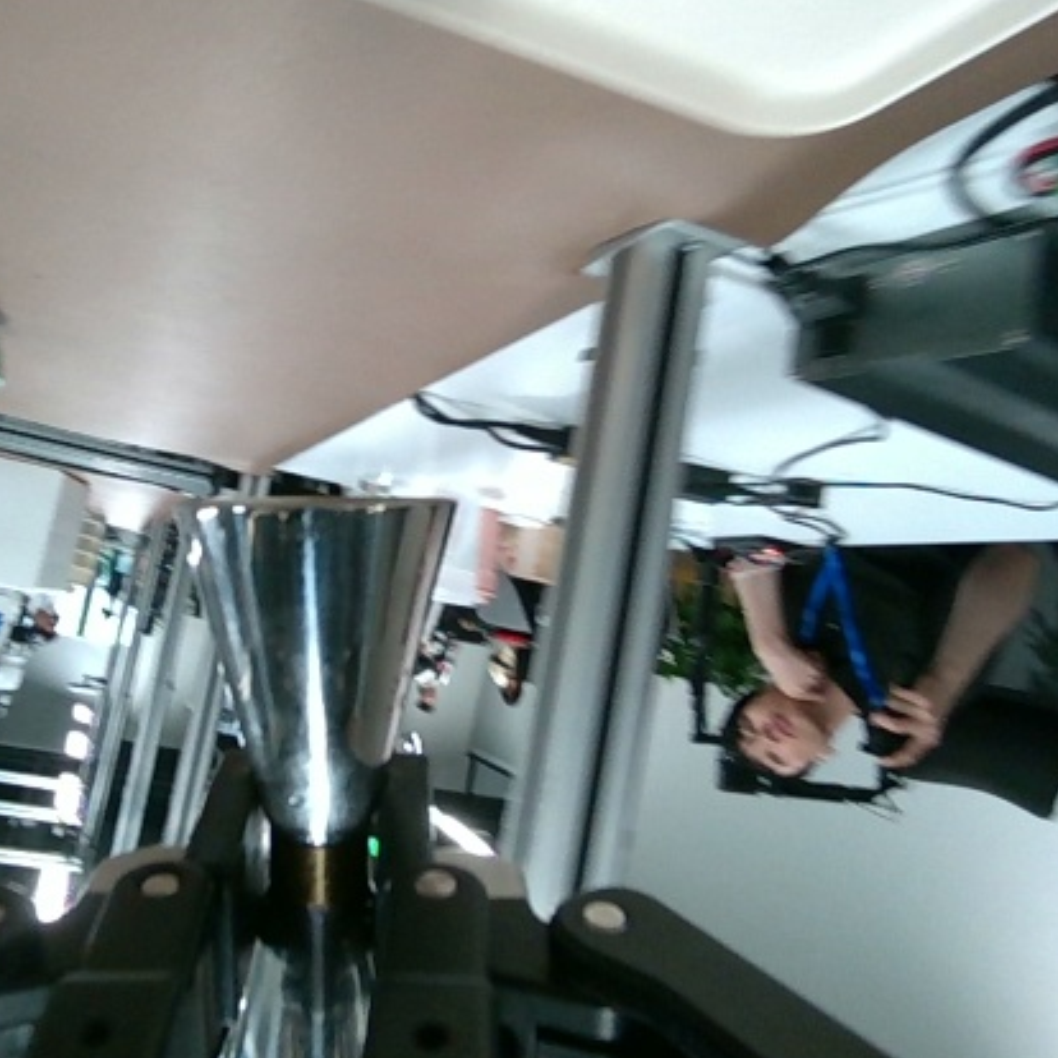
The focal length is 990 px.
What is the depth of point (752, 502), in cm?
100.5
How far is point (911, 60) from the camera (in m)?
0.31
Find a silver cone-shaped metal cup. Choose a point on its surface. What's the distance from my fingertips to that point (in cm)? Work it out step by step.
Where the fingertips would meet: at (321, 848), depth ~ 16.4 cm
Silver cone-shaped metal cup: at (315, 583), depth ~ 12.9 cm
Ahead = object depth - fingertip depth = 12.9 - 16.4 = -3.5 cm
Right of the fingertips ~ 0.1 cm
Down from the fingertips ~ -4.8 cm
Total distance = sqrt(ahead**2 + right**2 + down**2) = sqrt((-3.5)**2 + 0.1**2 + (-4.8)**2) = 5.9 cm
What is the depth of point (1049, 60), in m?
0.30
